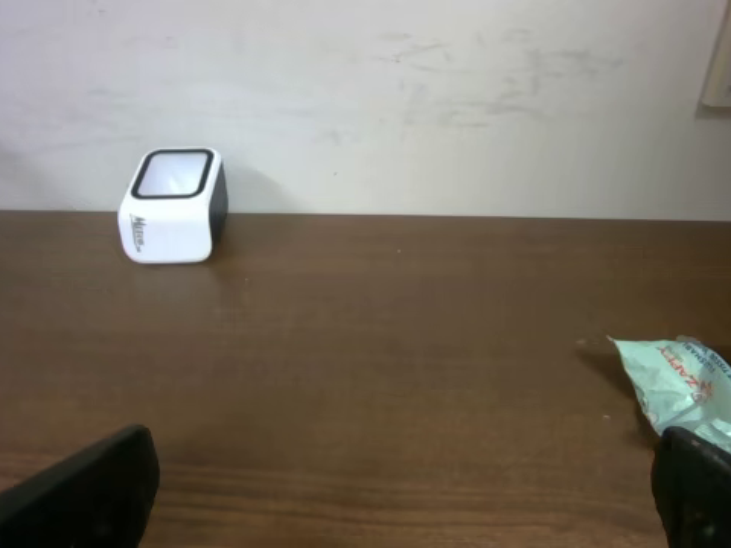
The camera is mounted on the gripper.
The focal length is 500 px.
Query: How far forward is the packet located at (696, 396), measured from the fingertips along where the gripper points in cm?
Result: 16.9
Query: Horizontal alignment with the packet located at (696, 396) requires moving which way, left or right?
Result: right
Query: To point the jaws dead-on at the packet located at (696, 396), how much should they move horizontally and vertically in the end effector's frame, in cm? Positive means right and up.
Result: (17.9, -12.1)
